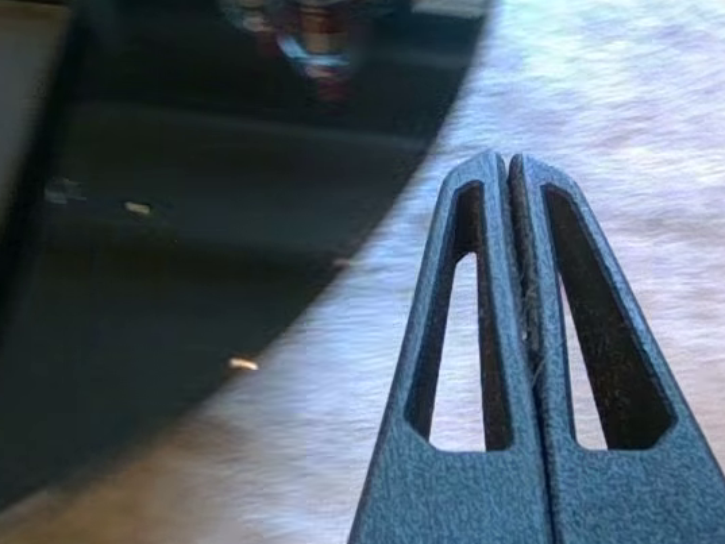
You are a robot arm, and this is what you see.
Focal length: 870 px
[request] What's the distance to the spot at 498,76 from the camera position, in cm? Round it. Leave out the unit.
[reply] 102
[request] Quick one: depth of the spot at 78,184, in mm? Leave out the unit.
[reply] 473
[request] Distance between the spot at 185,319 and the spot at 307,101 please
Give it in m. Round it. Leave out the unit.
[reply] 0.14
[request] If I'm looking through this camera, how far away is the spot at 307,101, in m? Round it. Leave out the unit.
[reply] 0.49
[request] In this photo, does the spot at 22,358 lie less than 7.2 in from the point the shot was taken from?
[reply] No.
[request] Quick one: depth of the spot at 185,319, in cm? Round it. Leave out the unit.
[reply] 44
